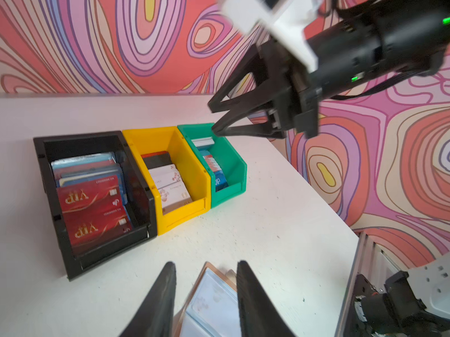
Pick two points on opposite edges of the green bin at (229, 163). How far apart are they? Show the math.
Actual span ≈ 18.6 cm
Opposite edges: (202, 123), (233, 197)
Span in pixels = √((233 - 202)² + (197 - 123)²) = 80 px
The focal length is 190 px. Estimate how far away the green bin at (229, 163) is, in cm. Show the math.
Depth = focal length × actual span / span in pixels = 190 × 18.6 / 80 = 44.2 cm
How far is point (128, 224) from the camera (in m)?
0.319
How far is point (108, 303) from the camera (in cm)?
25.2
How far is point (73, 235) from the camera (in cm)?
27.7
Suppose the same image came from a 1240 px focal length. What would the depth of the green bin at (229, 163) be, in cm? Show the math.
Depth = focal length × actual span / span in pixels = 1240 × 18.6 / 80 = 288.3 cm
